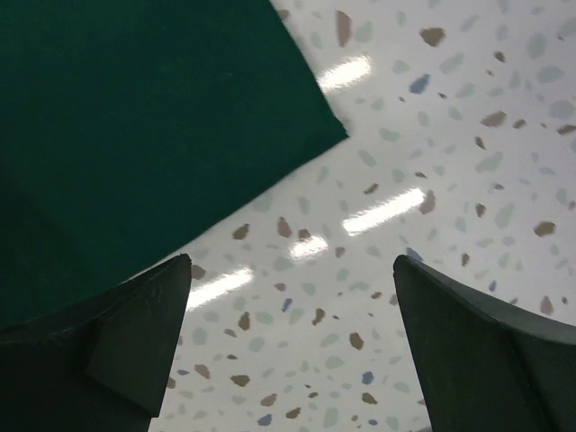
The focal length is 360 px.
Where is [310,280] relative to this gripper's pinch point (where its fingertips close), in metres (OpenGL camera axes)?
(0.016, -0.038, -0.191)

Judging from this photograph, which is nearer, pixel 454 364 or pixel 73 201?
pixel 454 364

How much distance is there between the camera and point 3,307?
0.342 m

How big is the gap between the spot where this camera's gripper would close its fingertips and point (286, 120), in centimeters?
18.7

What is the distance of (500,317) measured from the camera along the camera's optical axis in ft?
0.269

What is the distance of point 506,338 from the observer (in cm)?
7.1

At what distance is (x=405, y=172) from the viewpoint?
1.033 feet

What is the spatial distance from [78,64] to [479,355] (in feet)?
1.149

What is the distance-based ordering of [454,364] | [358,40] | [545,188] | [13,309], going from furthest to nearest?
[13,309] → [545,188] → [358,40] → [454,364]

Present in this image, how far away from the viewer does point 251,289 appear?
13.52 inches

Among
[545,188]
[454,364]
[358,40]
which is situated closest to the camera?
[454,364]

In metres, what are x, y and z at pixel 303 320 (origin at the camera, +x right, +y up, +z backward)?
(0.008, -0.098, -0.351)

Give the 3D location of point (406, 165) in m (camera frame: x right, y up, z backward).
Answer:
(0.098, 0.050, -0.313)

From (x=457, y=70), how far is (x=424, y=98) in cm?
3.5

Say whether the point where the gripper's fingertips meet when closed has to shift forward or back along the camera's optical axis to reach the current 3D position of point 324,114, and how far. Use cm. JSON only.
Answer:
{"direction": "forward", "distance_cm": 15.3}

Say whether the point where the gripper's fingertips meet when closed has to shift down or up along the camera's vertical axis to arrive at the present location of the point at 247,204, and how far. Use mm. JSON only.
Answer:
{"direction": "up", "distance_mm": 33}

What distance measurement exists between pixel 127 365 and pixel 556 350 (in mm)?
97

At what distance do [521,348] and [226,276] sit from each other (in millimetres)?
296

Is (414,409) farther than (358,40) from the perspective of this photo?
Yes

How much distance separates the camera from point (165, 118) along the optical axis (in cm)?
30.4

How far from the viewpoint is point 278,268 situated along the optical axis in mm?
338

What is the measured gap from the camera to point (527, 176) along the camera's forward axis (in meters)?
0.314

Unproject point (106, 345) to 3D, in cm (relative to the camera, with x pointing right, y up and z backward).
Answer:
(-4.5, -2.9, -8.3)

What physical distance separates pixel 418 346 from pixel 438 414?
0.022 m

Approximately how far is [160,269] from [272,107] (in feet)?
0.701

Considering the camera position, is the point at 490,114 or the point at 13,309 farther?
the point at 13,309

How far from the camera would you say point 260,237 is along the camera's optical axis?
1.085ft
